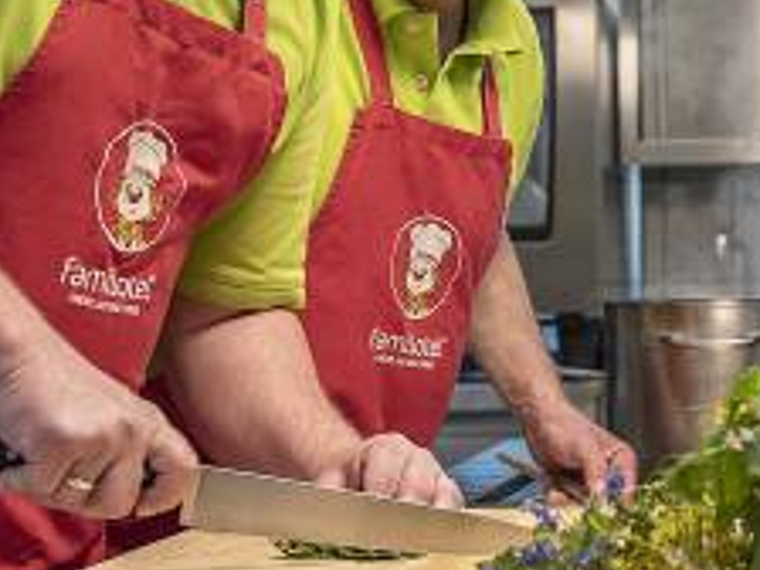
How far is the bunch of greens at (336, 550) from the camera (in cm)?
153.0
